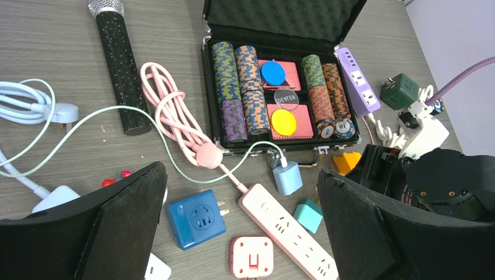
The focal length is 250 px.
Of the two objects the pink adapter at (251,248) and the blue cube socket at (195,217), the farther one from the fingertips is the pink adapter.
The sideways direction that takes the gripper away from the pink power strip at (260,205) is left.
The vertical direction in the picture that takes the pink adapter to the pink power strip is up.
